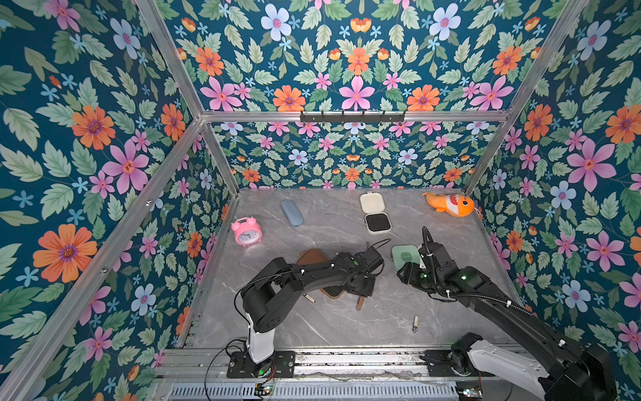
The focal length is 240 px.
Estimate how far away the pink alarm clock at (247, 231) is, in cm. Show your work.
Edge pixels: (234, 235), (260, 227)
True size ≈ 10.2 cm
Apparent size = √((260 − 234)² + (235 − 227)²) = 27 px
Depth = focal length × true size / apparent size = 240 × 10.2 / 27 = 90.7 cm
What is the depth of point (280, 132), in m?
1.018
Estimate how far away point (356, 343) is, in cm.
79.8
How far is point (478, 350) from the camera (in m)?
0.623
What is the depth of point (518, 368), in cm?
52.1
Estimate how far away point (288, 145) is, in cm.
107.0
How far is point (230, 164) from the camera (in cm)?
115.0
